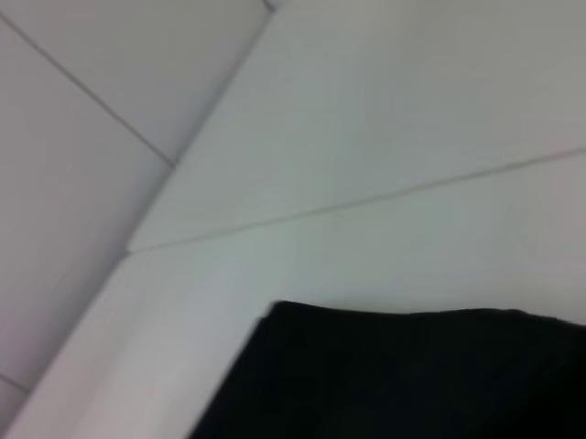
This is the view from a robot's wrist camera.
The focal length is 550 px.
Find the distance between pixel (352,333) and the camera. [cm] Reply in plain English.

Pixel (352,333) is at a depth of 36.8 cm.

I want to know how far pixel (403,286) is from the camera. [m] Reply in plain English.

Along the camera's viewing axis, pixel (403,286) is 0.377 m out.

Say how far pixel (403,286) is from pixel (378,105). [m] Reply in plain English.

From pixel (403,286) to pixel (378,105) it is 0.249 m.

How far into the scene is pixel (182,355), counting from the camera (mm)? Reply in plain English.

In this image, the depth of pixel (182,355) is roughly 511 mm.

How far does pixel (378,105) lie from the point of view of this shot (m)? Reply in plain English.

Pixel (378,105) has a depth from the camera of 0.565 m.

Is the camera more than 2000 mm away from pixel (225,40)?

no

